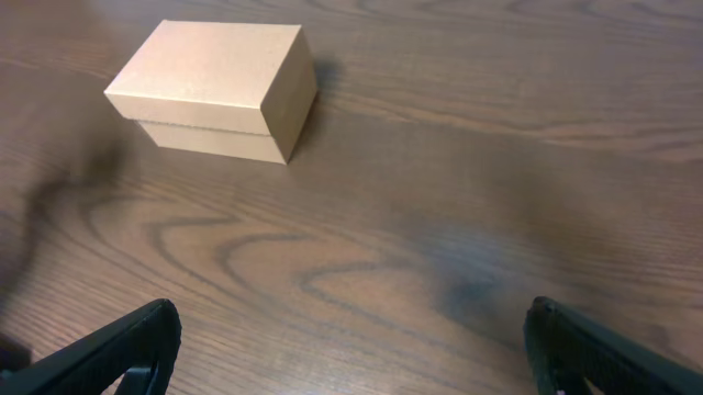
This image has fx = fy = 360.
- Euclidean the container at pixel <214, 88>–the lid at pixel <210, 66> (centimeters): 3.9
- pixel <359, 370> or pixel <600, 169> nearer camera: pixel <359, 370>
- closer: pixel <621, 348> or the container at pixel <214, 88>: pixel <621, 348>
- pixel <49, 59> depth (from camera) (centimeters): 62.7
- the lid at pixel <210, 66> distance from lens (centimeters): 38.9
